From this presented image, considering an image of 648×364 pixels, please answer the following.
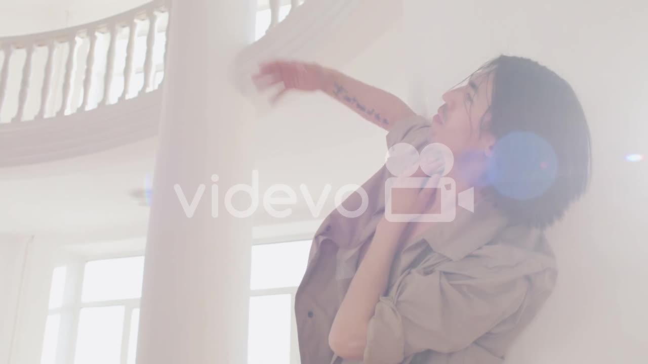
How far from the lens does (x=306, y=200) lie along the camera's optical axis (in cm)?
516

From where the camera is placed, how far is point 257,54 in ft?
8.67

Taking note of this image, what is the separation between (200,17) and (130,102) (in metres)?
1.19

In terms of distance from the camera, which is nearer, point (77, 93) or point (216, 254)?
point (216, 254)

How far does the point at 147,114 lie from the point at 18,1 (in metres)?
3.32

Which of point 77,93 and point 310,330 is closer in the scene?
point 310,330

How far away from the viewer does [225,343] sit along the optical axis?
91.7 inches

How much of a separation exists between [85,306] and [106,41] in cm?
280

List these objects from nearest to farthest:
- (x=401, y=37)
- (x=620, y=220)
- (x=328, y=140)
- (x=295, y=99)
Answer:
(x=620, y=220)
(x=401, y=37)
(x=295, y=99)
(x=328, y=140)

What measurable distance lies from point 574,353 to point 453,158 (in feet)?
1.26

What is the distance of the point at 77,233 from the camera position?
5.80 m

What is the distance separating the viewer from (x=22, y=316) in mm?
5496

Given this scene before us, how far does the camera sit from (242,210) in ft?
8.24

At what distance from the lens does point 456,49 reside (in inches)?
50.1

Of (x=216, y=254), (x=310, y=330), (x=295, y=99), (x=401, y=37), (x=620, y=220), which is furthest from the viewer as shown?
(x=295, y=99)

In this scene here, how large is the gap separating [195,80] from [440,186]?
1661 millimetres

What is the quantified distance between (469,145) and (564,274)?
273 millimetres

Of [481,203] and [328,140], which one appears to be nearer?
[481,203]

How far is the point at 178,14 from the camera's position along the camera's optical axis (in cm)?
265

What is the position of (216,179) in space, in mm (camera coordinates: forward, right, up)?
(2391, -435, 11)

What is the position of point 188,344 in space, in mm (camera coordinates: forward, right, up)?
(2232, -514, -615)

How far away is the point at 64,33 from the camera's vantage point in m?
3.93

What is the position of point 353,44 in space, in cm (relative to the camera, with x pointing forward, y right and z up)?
(274, 14, 64)
